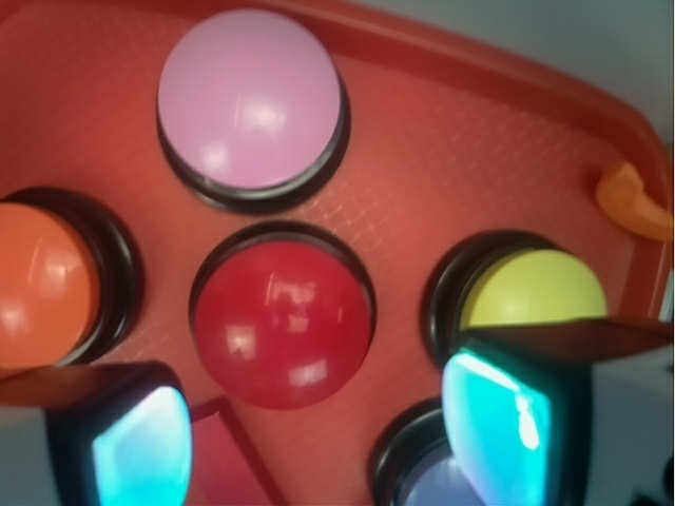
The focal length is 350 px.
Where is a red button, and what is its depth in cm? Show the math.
Pixel: (282, 311)
Endpoints: (192, 321), (372, 321)
Size in pixels = 372 - 192 = 180 px
Actual size ≈ 7.2 cm
Distance = focal length × actual size / size in pixels = 350 × 7.2 / 180 = 14.0 cm
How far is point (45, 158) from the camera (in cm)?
15.7
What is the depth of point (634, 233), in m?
0.18
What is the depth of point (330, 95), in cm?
13.3
